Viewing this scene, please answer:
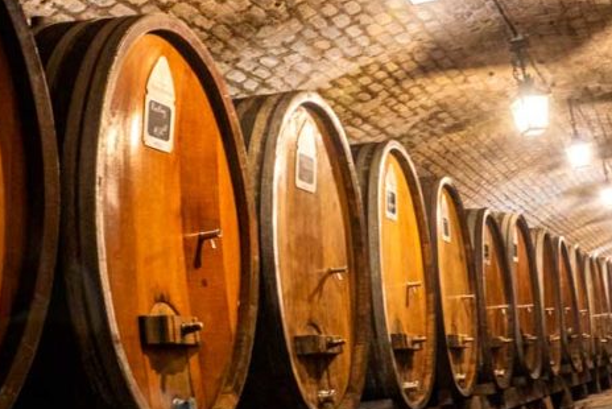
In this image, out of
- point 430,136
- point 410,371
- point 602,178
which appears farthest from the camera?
point 602,178

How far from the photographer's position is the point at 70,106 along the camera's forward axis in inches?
106

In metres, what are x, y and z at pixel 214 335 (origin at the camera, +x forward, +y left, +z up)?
(3.13, 0.33, -0.47)

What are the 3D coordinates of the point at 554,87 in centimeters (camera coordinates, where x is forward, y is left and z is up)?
(1289, -362, 171)

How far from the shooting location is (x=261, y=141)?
151 inches

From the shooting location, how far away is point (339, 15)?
9.07m

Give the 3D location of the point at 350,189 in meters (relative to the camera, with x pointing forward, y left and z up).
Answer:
(4.55, -0.23, 0.08)

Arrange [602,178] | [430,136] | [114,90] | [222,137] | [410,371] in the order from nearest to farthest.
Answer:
[114,90]
[222,137]
[410,371]
[430,136]
[602,178]

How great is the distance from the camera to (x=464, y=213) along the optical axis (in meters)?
6.38

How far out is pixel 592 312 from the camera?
37.8ft

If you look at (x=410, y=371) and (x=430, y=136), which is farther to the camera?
(x=430, y=136)

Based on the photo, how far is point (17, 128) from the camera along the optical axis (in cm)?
243

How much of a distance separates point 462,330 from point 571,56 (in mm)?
6934

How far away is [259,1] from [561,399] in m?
5.88

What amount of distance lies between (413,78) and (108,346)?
9.30m

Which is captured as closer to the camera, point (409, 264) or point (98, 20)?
point (98, 20)

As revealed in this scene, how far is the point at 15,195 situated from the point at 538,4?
28.1ft

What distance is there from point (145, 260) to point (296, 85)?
7.52m

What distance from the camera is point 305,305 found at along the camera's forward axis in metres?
3.88

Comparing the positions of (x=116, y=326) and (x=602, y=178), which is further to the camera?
(x=602, y=178)

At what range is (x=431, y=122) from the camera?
13032 mm

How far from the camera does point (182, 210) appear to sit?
3118 millimetres

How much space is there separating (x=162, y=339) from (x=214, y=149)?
86cm
